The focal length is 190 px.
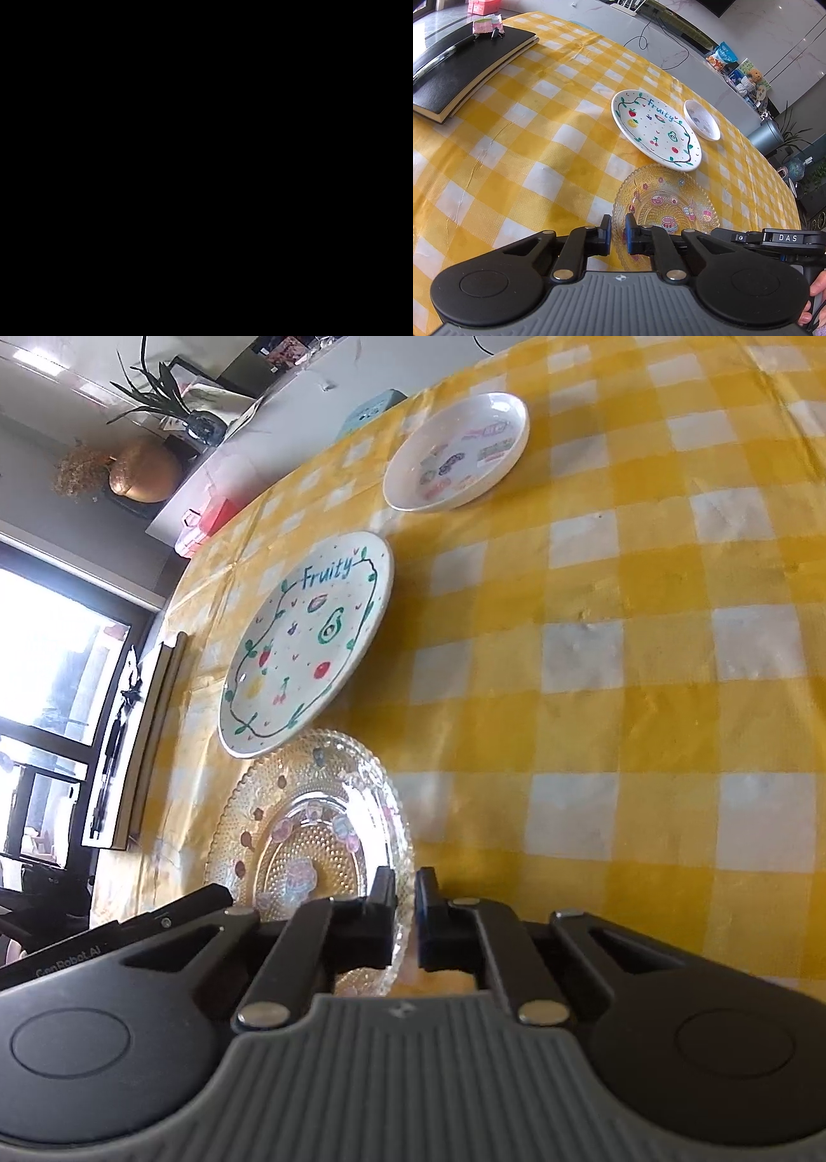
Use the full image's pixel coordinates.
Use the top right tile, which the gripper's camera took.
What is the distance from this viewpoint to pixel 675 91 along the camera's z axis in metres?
0.367

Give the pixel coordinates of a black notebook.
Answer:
[462, 70]

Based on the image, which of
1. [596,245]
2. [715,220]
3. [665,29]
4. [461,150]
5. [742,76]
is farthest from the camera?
[742,76]

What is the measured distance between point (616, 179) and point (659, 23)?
1530 millimetres

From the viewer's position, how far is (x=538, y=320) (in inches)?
1.42

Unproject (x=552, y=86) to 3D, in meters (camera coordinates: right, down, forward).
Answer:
(-0.085, -0.107, 0.211)

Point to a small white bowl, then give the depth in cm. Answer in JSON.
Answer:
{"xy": [702, 120], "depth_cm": 35.1}

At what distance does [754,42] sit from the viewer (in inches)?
40.06

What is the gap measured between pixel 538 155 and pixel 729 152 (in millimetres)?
361

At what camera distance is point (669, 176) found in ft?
0.703

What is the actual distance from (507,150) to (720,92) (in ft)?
5.168

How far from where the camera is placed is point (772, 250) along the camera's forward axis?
0.469ft

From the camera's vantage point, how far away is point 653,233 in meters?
0.098

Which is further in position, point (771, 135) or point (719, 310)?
point (771, 135)

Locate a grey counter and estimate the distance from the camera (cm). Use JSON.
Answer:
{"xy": [669, 41], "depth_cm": 108.9}

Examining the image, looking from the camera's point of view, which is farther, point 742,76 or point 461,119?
point 742,76

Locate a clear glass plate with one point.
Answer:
(667, 204)

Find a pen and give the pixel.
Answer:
(440, 59)

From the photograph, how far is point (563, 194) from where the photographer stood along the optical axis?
15.7cm

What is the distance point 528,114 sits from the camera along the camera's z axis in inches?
6.98

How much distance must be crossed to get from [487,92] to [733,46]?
174.2cm

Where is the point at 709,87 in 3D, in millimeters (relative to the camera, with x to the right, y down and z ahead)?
(702, -663, 1283)
